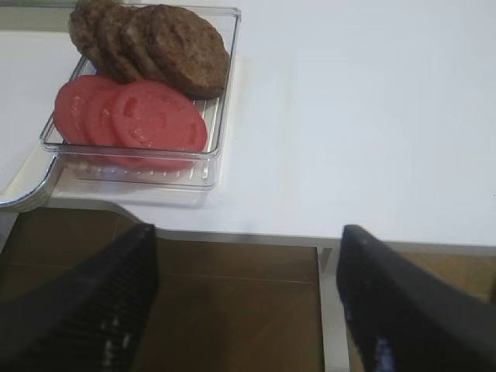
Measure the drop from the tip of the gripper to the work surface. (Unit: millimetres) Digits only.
146

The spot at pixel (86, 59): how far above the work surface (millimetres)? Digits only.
45

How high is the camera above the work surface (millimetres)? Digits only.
260

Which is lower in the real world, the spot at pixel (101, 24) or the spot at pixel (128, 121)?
spot at pixel (128, 121)

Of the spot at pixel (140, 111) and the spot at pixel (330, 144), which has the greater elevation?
spot at pixel (140, 111)

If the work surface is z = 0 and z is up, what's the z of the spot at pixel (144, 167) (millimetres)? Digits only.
23

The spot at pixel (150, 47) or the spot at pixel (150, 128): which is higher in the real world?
spot at pixel (150, 47)

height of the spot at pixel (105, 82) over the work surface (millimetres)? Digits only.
40

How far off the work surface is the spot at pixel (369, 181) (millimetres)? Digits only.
0

